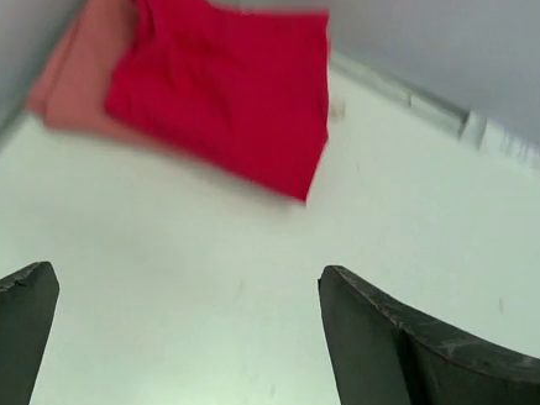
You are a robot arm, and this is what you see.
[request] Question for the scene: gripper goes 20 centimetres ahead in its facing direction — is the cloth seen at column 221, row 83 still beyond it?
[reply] Yep.
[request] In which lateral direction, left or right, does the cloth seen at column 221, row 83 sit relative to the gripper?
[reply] right
